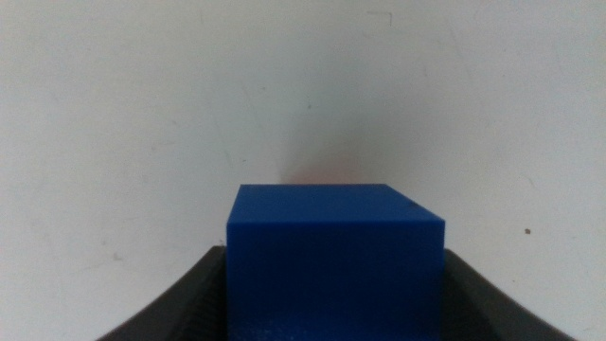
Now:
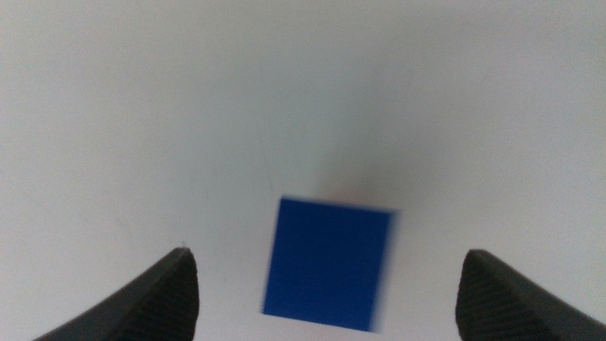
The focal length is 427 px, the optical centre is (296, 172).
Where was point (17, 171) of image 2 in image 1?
out of view
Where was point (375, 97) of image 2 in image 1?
[352, 24]
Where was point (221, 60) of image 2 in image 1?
out of view
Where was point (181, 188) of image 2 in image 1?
[112, 164]
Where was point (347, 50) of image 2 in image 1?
out of view
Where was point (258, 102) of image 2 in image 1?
[202, 41]
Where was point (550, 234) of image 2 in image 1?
[567, 175]
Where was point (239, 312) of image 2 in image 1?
hidden
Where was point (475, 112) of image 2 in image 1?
[474, 35]
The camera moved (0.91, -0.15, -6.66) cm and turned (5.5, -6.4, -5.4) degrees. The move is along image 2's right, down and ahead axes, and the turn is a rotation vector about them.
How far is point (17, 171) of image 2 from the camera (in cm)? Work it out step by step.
Match in image 1: out of view, so can't triangulate
Estimated depth ≈ 33.2 cm
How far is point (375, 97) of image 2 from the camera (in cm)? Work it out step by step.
Match in image 1: (352, 24)
Lens distortion: small
Corrected for the turn = (352, 24) rotated by (-5.5, 6.4, 5.4) degrees = (411, 74)
Shift in x = 411 − 375 = 36 px
Pixels from centre = 411 − 296 = 115 px
Depth = (focal length × move right − pixels from centre × move ahead) / shift = (427 × 0.91 − 115 × (-6.66)) / 36 = (388.57 − (-765.9)) / 36 = 1154.47 / 36 = 32.1 cm
